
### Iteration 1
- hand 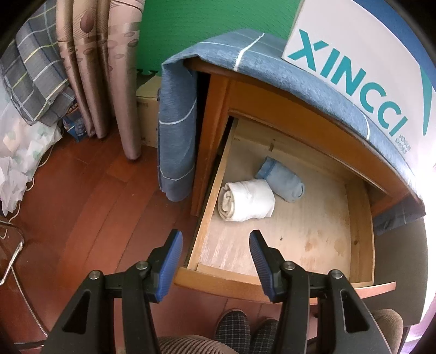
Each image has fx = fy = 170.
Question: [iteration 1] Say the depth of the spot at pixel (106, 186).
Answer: ~552 millimetres


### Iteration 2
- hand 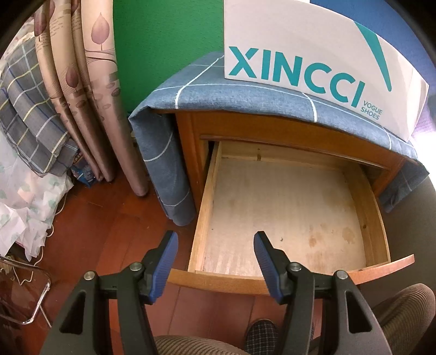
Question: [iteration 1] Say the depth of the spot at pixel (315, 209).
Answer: ~331 millimetres

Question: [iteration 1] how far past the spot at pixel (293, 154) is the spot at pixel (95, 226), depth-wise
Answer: ~91 millimetres

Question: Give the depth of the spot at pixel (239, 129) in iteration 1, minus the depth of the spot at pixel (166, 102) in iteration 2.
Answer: 219 millimetres

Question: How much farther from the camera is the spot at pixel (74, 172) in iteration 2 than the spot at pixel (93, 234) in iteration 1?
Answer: 198 millimetres

